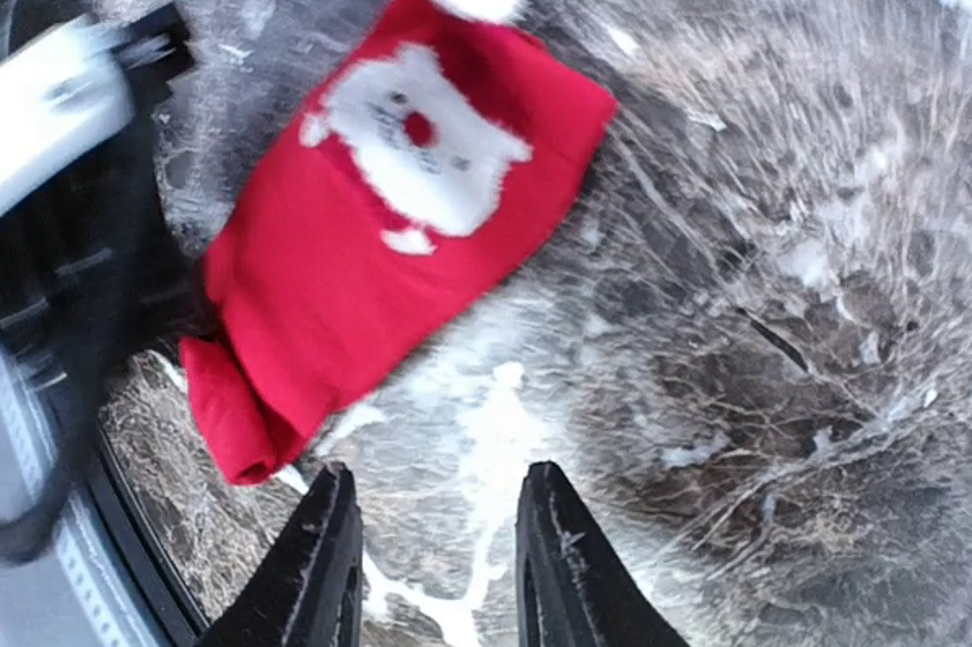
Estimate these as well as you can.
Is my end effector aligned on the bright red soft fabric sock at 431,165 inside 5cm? Yes.
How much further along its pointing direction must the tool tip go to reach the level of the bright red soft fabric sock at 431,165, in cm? Roughly 8.5cm ahead of the tips.
